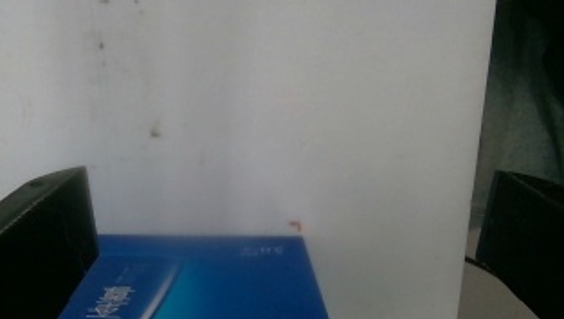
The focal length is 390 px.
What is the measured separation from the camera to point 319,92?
0.305 meters

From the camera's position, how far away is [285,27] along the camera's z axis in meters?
0.293

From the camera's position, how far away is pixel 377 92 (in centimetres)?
30.9

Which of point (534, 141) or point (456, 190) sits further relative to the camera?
point (534, 141)

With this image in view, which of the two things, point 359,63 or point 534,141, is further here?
point 534,141

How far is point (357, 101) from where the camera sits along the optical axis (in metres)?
0.309

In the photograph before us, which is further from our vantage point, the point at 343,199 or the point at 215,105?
the point at 343,199

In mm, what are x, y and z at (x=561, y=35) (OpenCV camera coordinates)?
(258, -115, 389)

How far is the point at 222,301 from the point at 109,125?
16.5 centimetres

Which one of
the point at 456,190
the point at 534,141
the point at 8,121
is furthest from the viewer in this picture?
the point at 534,141

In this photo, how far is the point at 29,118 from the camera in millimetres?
289

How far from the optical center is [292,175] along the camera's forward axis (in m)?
0.317

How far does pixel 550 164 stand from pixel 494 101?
0.279ft

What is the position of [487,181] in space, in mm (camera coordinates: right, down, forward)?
(216, 23, 432)

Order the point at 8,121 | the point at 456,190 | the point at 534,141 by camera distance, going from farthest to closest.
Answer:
the point at 534,141
the point at 456,190
the point at 8,121

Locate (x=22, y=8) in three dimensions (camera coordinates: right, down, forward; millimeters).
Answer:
(-191, -112, 273)

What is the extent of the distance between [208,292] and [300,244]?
0.327 feet

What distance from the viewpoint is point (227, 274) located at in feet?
0.845

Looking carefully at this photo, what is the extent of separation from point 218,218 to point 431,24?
0.221 metres

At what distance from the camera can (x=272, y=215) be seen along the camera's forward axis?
32.2cm

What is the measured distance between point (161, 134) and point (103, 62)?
0.225 ft

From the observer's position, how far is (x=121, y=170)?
11.97 inches

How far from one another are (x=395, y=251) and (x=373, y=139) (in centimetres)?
9.8
